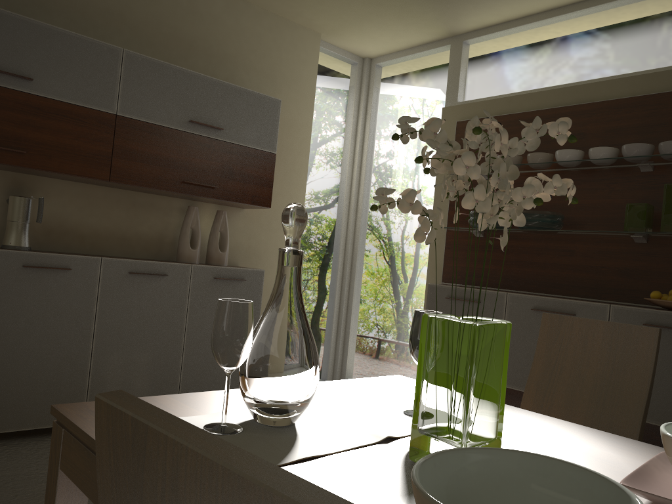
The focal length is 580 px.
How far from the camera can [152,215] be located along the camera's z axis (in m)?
3.93

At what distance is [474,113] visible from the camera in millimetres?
4294

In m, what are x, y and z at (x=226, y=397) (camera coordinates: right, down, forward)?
(-0.20, 0.26, 1.04)

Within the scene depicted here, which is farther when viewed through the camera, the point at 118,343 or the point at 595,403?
the point at 118,343

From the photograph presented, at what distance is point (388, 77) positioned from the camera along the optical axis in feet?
16.9

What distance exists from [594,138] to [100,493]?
147 inches

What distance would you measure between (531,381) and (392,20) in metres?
3.39

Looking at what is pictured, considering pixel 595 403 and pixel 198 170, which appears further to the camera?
pixel 198 170

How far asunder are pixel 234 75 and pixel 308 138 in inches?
31.7

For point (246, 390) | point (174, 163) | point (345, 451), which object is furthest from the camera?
point (174, 163)

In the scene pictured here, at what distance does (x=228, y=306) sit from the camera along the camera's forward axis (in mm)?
1015

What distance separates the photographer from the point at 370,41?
16.1 feet

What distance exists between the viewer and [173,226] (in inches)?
159

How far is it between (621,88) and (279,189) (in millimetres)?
2489

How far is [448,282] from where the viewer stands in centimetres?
429

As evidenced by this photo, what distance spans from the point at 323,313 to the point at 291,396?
4.11m

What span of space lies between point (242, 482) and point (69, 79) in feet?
11.3

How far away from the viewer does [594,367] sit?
173 cm

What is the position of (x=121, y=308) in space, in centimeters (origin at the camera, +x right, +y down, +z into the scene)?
(-128, 33, 347)

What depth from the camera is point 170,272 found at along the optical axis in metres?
3.67

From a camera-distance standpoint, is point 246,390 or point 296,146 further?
point 296,146

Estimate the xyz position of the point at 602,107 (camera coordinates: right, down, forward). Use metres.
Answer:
(1.62, -0.88, 3.55)

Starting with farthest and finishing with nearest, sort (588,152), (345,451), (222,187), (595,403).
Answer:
(222,187) → (588,152) → (595,403) → (345,451)
